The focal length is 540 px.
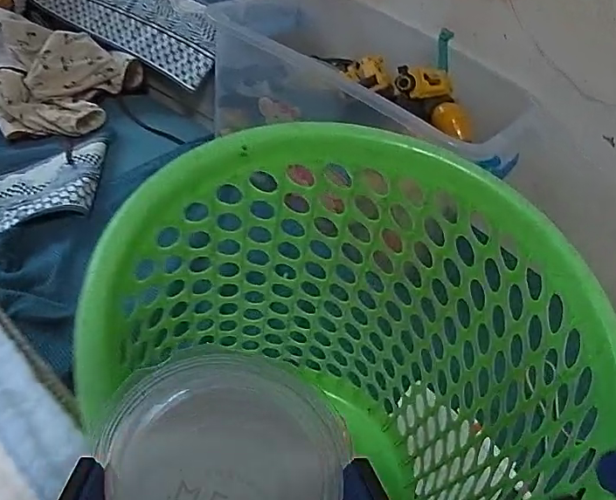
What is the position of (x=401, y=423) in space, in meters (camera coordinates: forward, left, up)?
(0.428, -0.081, -0.141)

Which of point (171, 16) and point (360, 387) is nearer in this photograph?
point (360, 387)

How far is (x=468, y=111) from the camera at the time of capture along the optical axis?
814mm

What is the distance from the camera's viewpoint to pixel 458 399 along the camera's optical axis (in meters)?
0.368

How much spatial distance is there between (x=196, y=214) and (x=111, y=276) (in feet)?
0.248

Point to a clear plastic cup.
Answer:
(226,483)

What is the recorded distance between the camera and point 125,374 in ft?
0.652

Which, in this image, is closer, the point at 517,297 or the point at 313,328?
the point at 517,297

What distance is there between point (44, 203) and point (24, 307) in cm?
16.5

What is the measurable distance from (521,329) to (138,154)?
67.0 centimetres

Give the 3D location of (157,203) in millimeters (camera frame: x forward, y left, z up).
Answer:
(248, 70, 23)

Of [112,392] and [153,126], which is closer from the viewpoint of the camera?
[112,392]

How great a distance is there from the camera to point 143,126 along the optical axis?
0.881 meters

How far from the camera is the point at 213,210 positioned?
0.954ft

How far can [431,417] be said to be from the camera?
0.394m

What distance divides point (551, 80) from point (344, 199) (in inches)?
23.45

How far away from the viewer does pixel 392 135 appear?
0.316 m

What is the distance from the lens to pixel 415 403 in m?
0.407

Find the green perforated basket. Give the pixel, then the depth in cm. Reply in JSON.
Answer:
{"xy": [528, 230], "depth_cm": 29.7}
